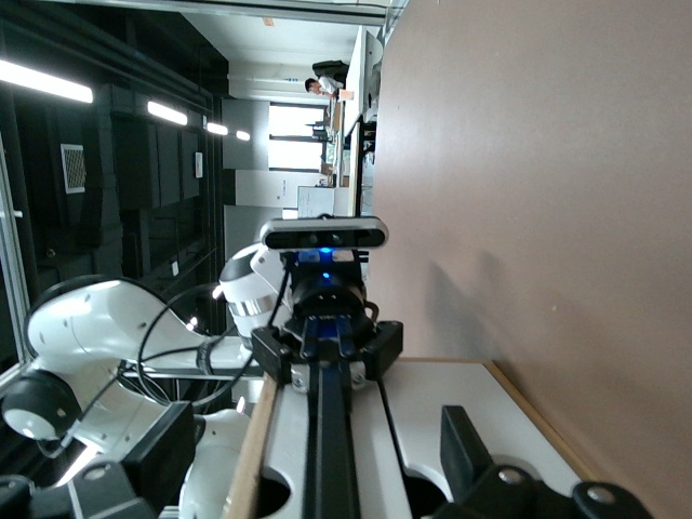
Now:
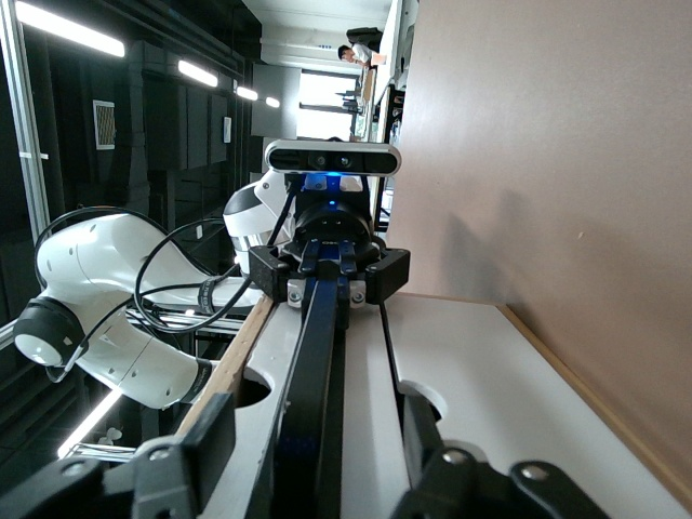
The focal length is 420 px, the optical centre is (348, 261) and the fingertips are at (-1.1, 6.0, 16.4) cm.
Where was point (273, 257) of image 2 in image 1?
[275, 342]
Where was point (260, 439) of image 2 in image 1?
out of view
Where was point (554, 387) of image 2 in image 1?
[544, 457]
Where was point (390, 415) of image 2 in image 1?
[402, 505]
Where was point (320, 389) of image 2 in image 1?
[347, 503]
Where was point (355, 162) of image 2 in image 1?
[345, 238]
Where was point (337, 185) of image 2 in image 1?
[330, 257]
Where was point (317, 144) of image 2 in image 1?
[308, 224]
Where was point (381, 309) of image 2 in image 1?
[379, 383]
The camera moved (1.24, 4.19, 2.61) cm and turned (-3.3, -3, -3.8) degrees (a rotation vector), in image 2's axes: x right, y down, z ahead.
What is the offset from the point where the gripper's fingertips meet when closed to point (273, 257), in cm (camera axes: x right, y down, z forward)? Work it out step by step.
Match in image 1: (275, 342)
Lens distortion: small
With the camera's turn undone = (275, 342) rotated by (3.3, 3, 3.8) degrees = (294, 312)
Parallax in y = 312 − 257 = 55 px
Pixels from centre = 312 − 261 = 51 px
Depth = (focal length × move down − pixels from centre × move ahead) / parallax = (420 × 4.19 − 51 × 2.61) / 55 = (1759.8 − 133.11) / 55 = 1626.69 / 55 = 29.6 cm
Right of the camera = (x − centre x) × depth / focal length = (273 − 348) × 29.6 / 420 = -5.3 cm
Down from the camera = (y − centre y) × depth / focal length = (257 − 261) × 29.6 / 420 = -0.3 cm
From the fingertips = (right, down, depth) − fingertips = (-5.3, -0.3, 29.6) − (-1.1, 6.0, 16.4) = (-4.2, -6.3, 13.2) cm
Between the fingers? no
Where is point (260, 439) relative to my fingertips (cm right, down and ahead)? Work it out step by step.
Match in image 1: out of view, so can't triangulate
Depth by eye ≈ 16.1 cm
Right of the camera = (x − centre x) × depth / focal length = (260 − 348) × 16.1 / 420 = -3.4 cm
Down from the camera = (y − centre y) × depth / focal length = (439 − 261) × 16.1 / 420 = 6.8 cm
From the fingertips = (right, down, depth) − fingertips = (-3.4, 6.8, 16.1) − (-1.1, 6.0, 16.4) = (-2.3, 0.8, -0.3) cm
Between the fingers? maybe
